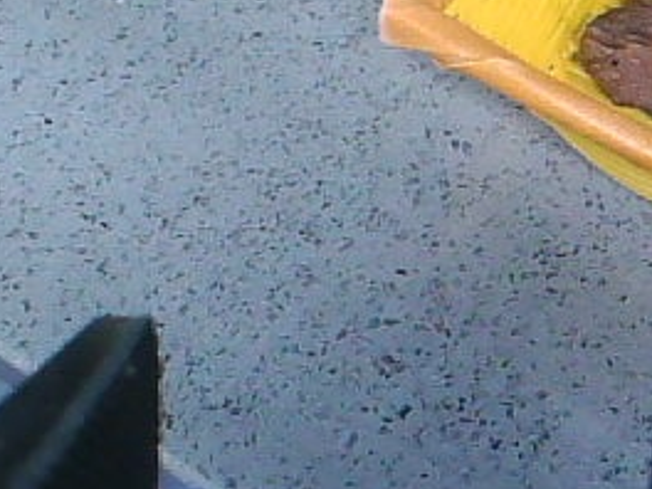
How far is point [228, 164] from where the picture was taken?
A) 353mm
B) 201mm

A) 353mm

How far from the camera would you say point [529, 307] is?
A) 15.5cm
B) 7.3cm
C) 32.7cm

C) 32.7cm

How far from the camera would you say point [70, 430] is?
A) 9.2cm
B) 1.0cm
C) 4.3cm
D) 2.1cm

A) 9.2cm

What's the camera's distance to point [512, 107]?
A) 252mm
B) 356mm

B) 356mm

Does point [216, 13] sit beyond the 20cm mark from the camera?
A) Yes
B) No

A) Yes

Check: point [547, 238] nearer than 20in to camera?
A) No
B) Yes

B) Yes

